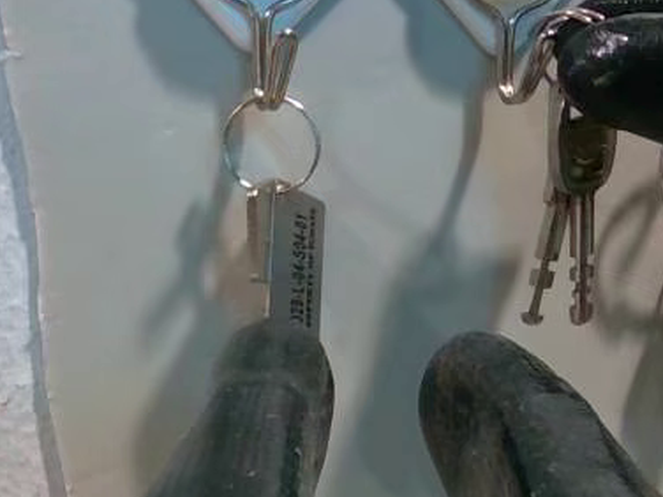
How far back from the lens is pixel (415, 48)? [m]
I'd estimate 0.171 m.
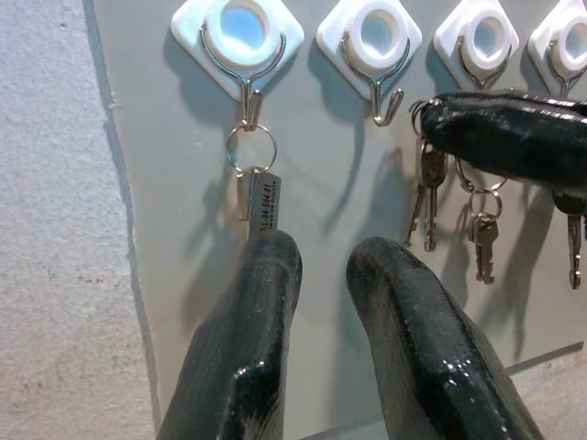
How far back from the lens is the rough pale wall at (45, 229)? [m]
I'd estimate 0.145 m.
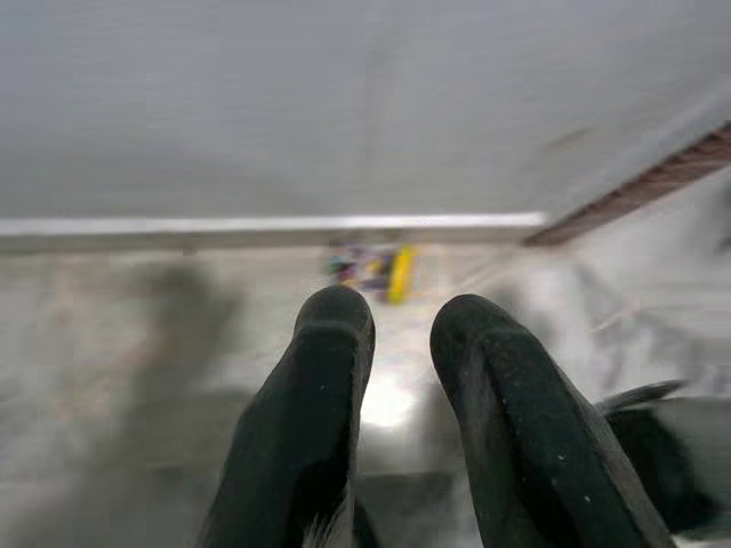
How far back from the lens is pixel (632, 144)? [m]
I'd estimate 0.407 m.
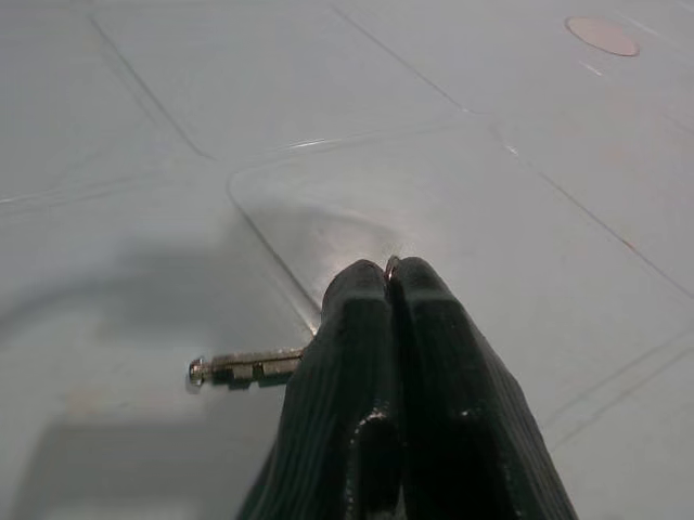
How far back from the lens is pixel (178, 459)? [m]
I'd estimate 0.082 m.
